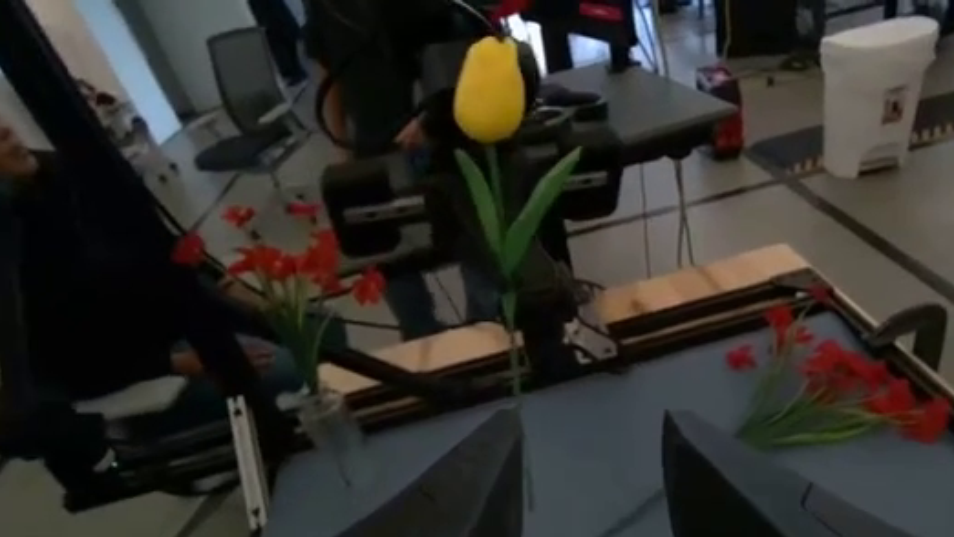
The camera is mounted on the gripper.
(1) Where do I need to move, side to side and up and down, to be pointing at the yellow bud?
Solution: 0.038m left and 0.064m up
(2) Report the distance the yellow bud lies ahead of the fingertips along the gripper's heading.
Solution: 0.234m
